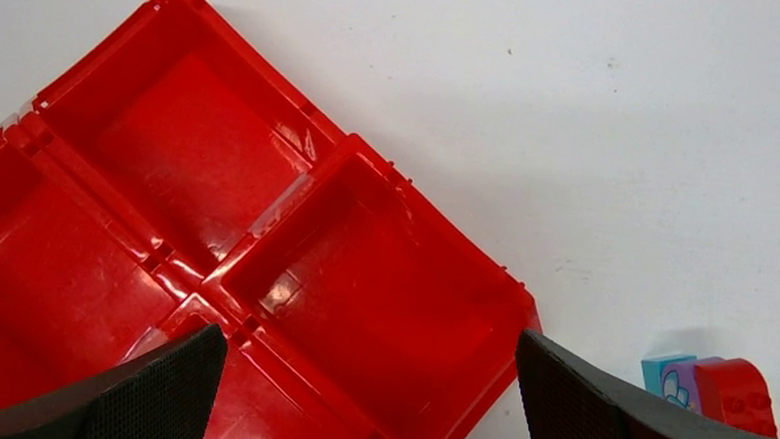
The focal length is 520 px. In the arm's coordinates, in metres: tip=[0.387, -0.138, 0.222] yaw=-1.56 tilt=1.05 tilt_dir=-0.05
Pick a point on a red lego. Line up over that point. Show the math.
Red lego: at (730, 384)
Going straight down, the gripper lands at: (348, 349)
Offset right in the picture ≈ 0.224 m
Offset up in the picture ≈ -0.018 m
Picture right, in the arm's axes = (cos(yaw), sin(yaw)) = (cos(-1.56), sin(-1.56)) = (0.011, -1.000)
Picture up, in the arm's axes = (-sin(yaw), cos(yaw)) = (1.000, 0.011)
Move = offset right · picture right + offset up · picture up = 0.224 · (0.011, -1.000) + (-0.018) · (1.000, 0.011) = (-0.016, -0.224) m
New position = tip + move = (0.387, -0.138) + (-0.016, -0.224) = (0.371, -0.362) m
Length of the move = √((-0.016)² + (-0.224)²) = 0.225 m
Already lined up (within 0.02 m)? 0.225 ≥ 0.02, so no
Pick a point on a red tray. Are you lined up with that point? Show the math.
Red tray: at (169, 193)
Going straight down, the gripper lands at: (348, 349)
Offset right in the picture ≈ -0.125 m
Offset up in the picture ≈ 0.104 m
Picture right, in the arm's axes = (cos(yaw), sin(yaw)) = (cos(-1.56), sin(-1.56)) = (0.011, -1.000)
Picture up, in the arm's axes = (-sin(yaw), cos(yaw)) = (1.000, 0.011)
Move = offset right · picture right + offset up · picture up = -0.125 · (0.011, -1.000) + 0.104 · (1.000, 0.011) = (0.103, 0.126) m
New position = tip + move = (0.387, -0.138) + (0.103, 0.126) = (0.490, -0.012) m
Length of the move = √(0.103² + 0.126²) = 0.163 m
Lined up (within 0.02 m)? 0.163 ≥ 0.02, so no
